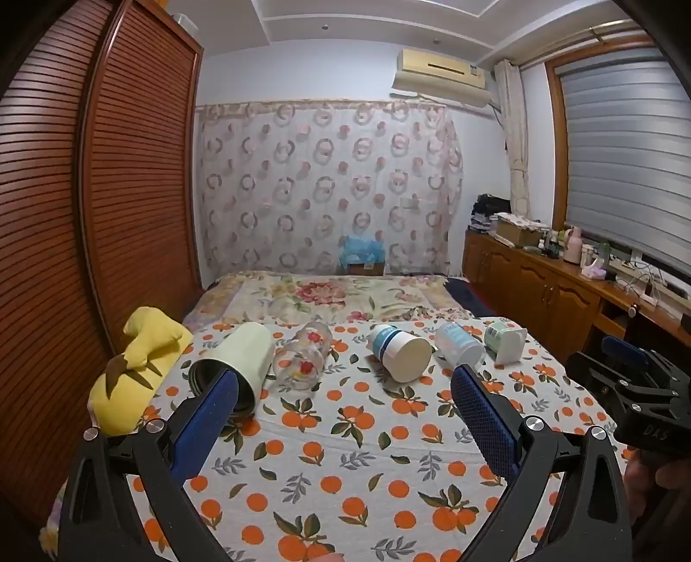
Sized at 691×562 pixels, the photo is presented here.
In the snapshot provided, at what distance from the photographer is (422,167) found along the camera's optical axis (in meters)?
2.050

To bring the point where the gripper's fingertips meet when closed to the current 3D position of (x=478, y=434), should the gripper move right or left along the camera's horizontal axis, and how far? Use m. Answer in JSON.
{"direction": "right", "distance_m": 0.050}

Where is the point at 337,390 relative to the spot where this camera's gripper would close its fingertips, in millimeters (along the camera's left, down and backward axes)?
(11, 98, -225)

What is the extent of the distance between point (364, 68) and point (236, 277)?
2062mm

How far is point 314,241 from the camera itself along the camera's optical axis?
225.2 centimetres

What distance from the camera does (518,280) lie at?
157.7 centimetres

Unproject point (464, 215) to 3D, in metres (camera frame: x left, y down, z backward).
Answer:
(-1.121, -0.745, -2.252)

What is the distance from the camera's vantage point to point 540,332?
1.322m

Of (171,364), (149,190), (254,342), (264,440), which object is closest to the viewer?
(264,440)

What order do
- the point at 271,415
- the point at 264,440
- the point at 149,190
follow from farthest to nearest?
the point at 149,190, the point at 271,415, the point at 264,440

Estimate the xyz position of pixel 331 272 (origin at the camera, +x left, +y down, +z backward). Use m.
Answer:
(0.123, -0.199, -2.349)

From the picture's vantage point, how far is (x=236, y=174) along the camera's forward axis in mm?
1972

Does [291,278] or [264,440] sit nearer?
[264,440]

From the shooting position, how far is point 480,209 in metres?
2.113

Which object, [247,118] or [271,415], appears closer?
[271,415]

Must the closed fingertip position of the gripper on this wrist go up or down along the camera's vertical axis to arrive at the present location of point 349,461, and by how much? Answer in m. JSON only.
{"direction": "down", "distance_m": 0.144}

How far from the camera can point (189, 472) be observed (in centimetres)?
5.6

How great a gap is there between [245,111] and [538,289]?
2.620 meters

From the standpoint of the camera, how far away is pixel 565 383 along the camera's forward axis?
0.322 meters

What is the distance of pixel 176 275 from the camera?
1094mm

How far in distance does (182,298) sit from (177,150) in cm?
74.3

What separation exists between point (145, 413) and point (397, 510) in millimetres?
338

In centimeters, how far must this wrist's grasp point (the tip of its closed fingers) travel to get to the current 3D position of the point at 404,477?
18.9

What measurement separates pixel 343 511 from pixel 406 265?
7.444 feet

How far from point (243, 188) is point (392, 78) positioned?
1653 millimetres

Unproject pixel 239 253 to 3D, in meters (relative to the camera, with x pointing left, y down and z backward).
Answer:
(0.946, -0.366, -2.219)

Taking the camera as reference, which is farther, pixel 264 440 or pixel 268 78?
pixel 268 78
